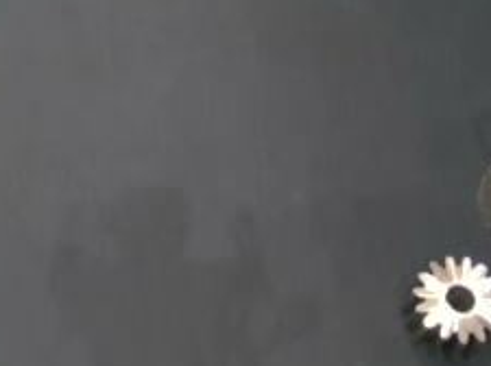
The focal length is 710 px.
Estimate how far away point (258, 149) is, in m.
0.48
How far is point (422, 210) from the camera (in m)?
0.45
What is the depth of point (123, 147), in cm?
48.8
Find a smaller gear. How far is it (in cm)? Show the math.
Position in the image: (461, 297)
Edges: (459, 264), (459, 340)
Apparent span = 340 - 264 = 76 px
True span ~ 4.4 cm
Distance = focal length * true span / apparent span = 710 * 4.4 / 76 = 41.1 cm
